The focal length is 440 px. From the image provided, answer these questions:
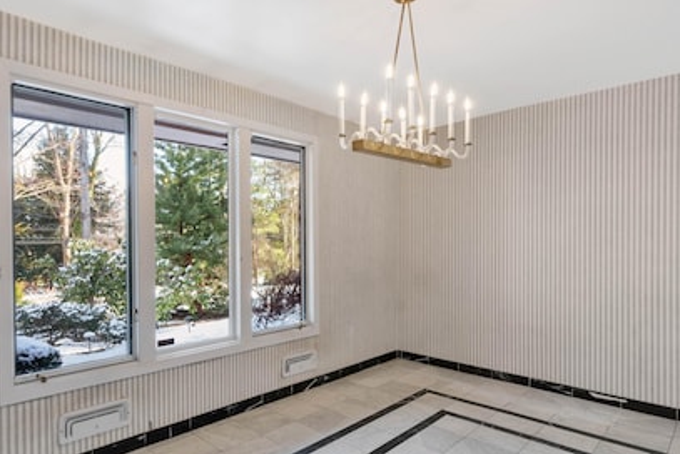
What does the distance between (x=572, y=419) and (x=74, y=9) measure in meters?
4.58

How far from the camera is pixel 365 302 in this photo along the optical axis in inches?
192

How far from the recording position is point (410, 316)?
5319 mm

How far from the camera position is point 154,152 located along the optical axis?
3.09 m

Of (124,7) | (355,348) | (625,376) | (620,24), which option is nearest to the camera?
(124,7)

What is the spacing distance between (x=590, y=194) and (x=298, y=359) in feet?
10.1

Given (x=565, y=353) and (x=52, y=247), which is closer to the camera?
(x=52, y=247)

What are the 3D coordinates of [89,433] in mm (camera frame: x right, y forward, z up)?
(-1622, 2574, -1334)

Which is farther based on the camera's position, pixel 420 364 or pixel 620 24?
pixel 420 364

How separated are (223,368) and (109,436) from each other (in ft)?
3.16

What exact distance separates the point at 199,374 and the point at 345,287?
73.2 inches

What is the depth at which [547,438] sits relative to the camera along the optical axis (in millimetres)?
3315

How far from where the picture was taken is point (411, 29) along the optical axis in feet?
9.20

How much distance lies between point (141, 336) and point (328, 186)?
236cm

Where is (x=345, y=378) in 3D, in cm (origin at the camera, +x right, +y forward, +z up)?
(3, 453, -160)

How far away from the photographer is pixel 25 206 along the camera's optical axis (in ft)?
8.17

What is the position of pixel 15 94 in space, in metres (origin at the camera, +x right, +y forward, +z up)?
(-1.99, 2.50, 0.81)

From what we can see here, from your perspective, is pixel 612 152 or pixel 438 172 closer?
pixel 612 152

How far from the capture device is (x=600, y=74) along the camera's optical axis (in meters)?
3.82

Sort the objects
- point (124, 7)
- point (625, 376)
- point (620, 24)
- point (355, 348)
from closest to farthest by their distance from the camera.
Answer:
point (124, 7), point (620, 24), point (625, 376), point (355, 348)

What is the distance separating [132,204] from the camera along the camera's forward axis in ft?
9.68

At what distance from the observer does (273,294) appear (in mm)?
4020

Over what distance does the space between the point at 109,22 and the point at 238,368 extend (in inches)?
105
